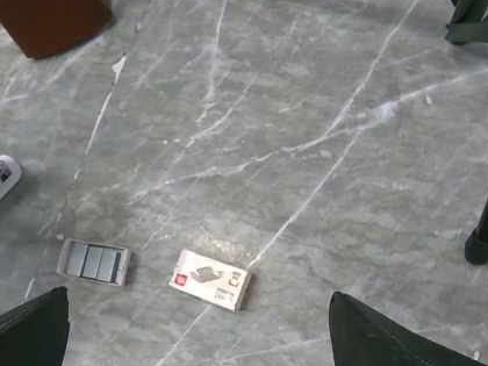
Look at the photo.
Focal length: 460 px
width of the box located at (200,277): 0.029 m
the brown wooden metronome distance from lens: 0.389 m
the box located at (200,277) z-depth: 0.339 m
